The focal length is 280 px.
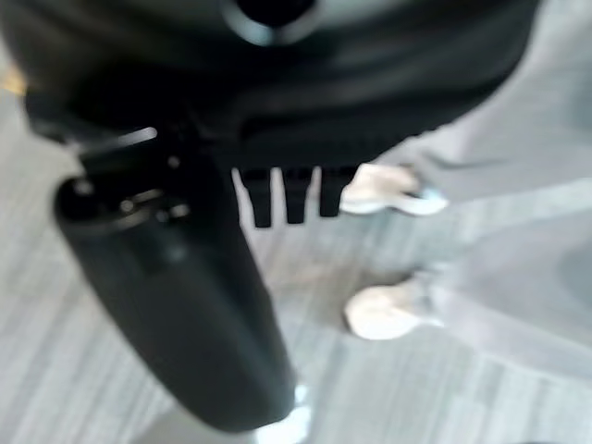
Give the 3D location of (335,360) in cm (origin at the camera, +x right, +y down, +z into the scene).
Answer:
(8.3, 26.7, 57.7)

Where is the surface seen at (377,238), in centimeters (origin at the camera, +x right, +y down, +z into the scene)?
(18.3, 1.5, 61.6)

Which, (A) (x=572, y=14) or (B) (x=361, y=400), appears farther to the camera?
(B) (x=361, y=400)

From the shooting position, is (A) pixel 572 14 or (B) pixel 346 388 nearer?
(A) pixel 572 14

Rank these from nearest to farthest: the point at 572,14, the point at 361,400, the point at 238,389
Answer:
the point at 238,389 < the point at 572,14 < the point at 361,400

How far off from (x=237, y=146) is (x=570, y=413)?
0.923 metres

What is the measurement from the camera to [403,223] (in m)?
0.624

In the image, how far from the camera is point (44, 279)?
1.894ft

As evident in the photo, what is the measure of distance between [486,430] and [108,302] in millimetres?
788

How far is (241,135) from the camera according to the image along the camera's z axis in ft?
0.200

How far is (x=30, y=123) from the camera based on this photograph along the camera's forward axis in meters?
0.059

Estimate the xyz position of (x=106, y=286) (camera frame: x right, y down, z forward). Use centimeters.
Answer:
(-4.3, 1.2, 6.3)

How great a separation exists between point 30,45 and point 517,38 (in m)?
0.077

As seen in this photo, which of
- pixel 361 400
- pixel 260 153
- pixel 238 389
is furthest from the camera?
pixel 361 400

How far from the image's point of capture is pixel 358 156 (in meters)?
0.071

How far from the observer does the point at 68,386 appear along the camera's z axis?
1.803ft

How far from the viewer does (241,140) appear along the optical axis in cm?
6.2

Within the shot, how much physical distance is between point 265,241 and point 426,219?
14.26 inches

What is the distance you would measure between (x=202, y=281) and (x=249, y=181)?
46 millimetres

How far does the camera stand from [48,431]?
0.536 meters

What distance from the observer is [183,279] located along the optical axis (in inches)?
2.60

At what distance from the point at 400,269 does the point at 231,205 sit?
591 millimetres

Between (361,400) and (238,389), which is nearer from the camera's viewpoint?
(238,389)
